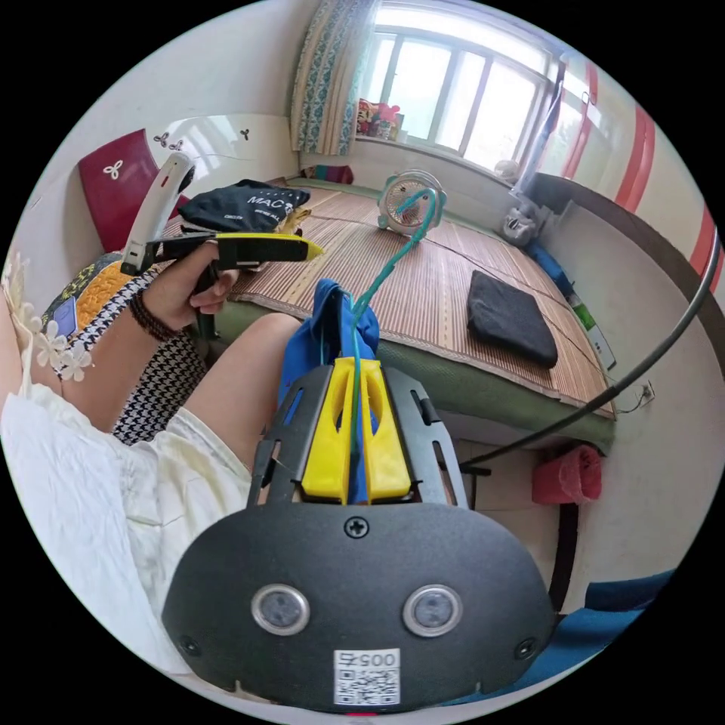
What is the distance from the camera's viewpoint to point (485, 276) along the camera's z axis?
2.570ft

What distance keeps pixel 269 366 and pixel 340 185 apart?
2.175 metres

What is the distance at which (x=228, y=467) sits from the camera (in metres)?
0.312

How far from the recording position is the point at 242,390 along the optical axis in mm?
379

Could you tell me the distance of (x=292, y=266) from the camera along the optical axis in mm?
702

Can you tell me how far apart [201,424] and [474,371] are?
2.281 feet

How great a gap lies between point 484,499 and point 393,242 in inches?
56.19

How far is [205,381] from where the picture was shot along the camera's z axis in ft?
1.234

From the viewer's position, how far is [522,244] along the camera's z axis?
1.490 metres

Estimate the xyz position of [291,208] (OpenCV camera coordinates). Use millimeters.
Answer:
(-262, -566, 602)

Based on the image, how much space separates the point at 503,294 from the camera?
75.5 centimetres

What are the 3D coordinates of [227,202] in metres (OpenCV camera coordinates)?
(-0.475, -0.569, 0.501)

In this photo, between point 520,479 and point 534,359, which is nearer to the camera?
point 534,359

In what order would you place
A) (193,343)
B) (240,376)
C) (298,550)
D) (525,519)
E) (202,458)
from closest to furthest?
(298,550) → (202,458) → (240,376) → (193,343) → (525,519)

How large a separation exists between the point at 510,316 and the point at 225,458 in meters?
0.969

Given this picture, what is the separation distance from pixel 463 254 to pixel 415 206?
382 millimetres

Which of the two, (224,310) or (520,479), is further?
(520,479)

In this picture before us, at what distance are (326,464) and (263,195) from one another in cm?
93.2

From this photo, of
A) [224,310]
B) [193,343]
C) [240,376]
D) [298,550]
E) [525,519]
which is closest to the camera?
[298,550]

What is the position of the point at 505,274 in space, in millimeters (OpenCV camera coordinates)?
(833, -552, 1025)

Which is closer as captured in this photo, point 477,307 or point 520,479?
point 477,307

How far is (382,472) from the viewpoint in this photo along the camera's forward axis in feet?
0.213

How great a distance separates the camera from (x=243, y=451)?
34.2 cm
